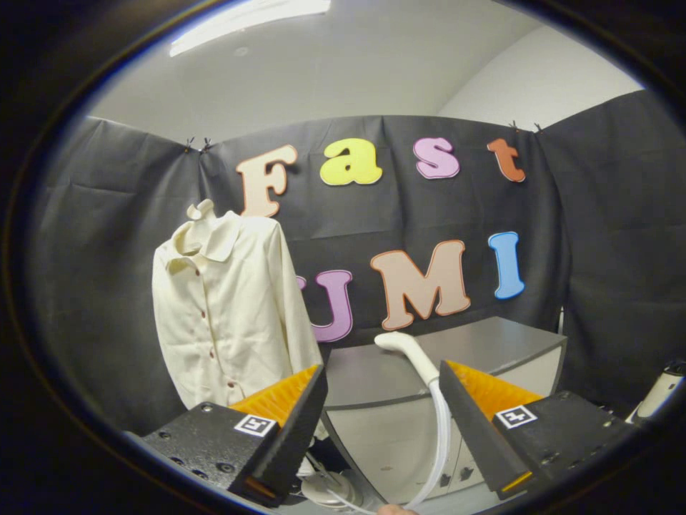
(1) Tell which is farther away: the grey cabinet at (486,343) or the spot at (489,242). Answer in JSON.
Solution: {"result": "spot at (489,242)"}
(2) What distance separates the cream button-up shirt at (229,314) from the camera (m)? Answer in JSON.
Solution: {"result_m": 0.408}
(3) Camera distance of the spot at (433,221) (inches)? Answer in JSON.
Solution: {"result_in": 29.9}
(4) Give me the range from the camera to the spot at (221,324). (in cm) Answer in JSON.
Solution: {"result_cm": 40.7}
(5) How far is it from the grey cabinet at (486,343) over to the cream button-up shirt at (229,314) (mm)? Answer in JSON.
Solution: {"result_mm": 557}
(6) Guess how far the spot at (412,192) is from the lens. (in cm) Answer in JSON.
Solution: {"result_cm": 77.8}
